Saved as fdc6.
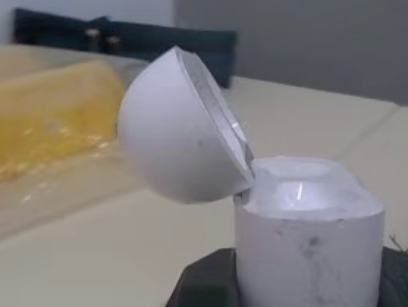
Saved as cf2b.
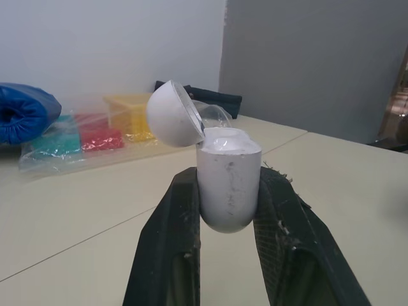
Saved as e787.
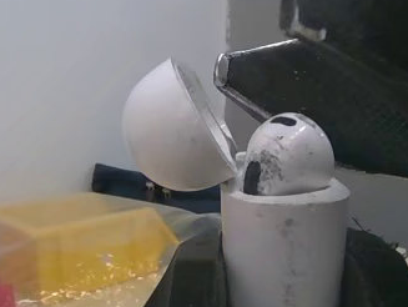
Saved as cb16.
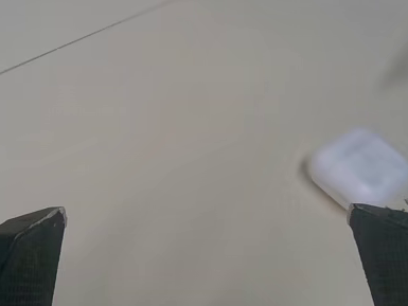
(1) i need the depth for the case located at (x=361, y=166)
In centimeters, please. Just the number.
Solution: 23.4
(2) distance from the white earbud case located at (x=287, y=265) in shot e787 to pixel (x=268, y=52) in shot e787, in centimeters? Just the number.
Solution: 4.7
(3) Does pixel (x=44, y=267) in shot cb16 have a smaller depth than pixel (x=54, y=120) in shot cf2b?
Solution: yes
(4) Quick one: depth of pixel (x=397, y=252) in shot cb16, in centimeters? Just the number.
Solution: 8.1
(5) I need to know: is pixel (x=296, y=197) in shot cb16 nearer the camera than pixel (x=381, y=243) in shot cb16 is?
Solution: no
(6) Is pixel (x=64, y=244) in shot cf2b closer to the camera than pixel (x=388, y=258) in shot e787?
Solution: no
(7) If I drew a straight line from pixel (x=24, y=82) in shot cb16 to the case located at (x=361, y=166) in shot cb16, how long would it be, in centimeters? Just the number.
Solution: 19.9
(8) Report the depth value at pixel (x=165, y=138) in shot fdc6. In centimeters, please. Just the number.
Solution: 7.4
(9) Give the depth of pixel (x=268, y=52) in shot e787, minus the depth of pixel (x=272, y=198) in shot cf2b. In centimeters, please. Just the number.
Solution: 2.9
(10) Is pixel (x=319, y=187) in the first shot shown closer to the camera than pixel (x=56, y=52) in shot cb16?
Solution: yes
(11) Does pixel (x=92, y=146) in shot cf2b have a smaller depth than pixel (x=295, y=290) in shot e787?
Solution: no
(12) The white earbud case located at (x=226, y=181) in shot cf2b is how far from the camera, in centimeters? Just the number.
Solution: 7.3
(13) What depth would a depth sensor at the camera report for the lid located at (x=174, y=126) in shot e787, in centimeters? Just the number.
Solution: 7.4
